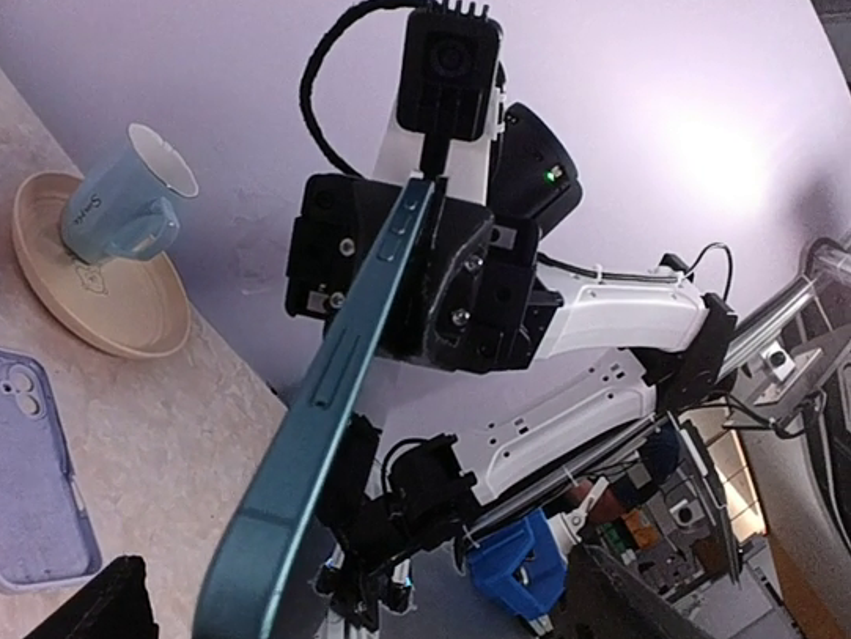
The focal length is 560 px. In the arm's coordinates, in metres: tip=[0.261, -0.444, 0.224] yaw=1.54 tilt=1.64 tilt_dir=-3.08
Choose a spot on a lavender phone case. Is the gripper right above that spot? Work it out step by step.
Lavender phone case: pixel (32, 529)
Where the gripper would land: below the image
Gap right in the image ≈ -0.022 m
Gap up in the image ≈ 0.127 m
Image right, in the arm's axes = (cos(yaw), sin(yaw)) = (cos(1.54), sin(1.54)) = (0.031, 1.000)
Image up, in the arm's axes = (-sin(yaw), cos(yaw)) = (-1.000, 0.031)
Move = gap right × image right + gap up × image up = -0.022 × (0.031, 1.000) + 0.127 × (-1.000, 0.031) = (-0.128, -0.018) m
Target = tip + move = (0.261, -0.444) + (-0.128, -0.018) = (0.133, -0.462) m
Distance to move = √((-0.128)² + (-0.018)²) = 0.129 m
Lined up (within 0.02 m)? 0.129 ≥ 0.02, so no
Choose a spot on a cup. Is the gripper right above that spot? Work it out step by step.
Cup: pixel (120, 214)
Where the gripper would land: below the image
Gap right in the image ≈ -0.130 m
Gap up in the image ≈ 0.340 m
Image right, in the arm's axes = (cos(yaw), sin(yaw)) = (cos(1.54), sin(1.54)) = (0.031, 1.000)
Image up, in the arm's axes = (-sin(yaw), cos(yaw)) = (-1.000, 0.031)
Move = gap right × image right + gap up × image up = -0.130 × (0.031, 1.000) + 0.340 × (-1.000, 0.031) = (-0.344, -0.119) m
Target = tip + move = (0.261, -0.444) + (-0.344, -0.119) = (-0.083, -0.563) m
Distance to move = √((-0.344)² + (-0.119)²) = 0.364 m
Lined up (within 0.02 m)? 0.364 ≥ 0.02, so no
